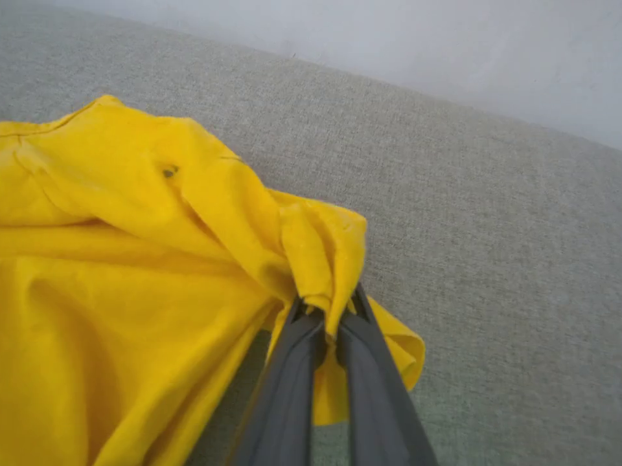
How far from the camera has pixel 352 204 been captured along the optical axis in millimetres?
173

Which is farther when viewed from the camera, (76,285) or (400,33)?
(400,33)

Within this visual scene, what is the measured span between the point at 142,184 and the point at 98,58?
6.32 inches

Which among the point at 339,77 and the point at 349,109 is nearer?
the point at 349,109

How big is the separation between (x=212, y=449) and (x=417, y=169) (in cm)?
17.4

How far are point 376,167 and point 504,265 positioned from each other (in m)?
0.090

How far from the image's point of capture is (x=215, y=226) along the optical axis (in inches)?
4.37

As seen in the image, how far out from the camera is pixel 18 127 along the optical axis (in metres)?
0.168

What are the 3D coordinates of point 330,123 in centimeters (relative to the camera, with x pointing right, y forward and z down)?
(1.3, 20.9, -7.2)

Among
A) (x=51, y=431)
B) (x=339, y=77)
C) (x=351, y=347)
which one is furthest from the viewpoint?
(x=339, y=77)

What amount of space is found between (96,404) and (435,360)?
12.9cm

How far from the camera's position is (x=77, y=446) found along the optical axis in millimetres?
103

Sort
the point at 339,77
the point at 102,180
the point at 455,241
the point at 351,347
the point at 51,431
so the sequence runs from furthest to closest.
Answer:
the point at 339,77, the point at 455,241, the point at 102,180, the point at 51,431, the point at 351,347

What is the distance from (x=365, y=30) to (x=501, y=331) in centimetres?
31.1

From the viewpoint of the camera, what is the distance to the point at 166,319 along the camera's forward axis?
0.392ft

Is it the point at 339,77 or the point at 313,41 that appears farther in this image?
the point at 313,41

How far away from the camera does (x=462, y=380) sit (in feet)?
0.433

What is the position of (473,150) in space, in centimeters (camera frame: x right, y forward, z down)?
(11.2, 21.4, -5.7)

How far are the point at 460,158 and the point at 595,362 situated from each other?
13.5 centimetres

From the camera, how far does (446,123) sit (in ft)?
0.744

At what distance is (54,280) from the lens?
120mm

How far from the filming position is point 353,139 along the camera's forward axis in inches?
7.98

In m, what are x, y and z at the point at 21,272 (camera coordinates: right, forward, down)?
(-0.107, 0.121, 0.015)
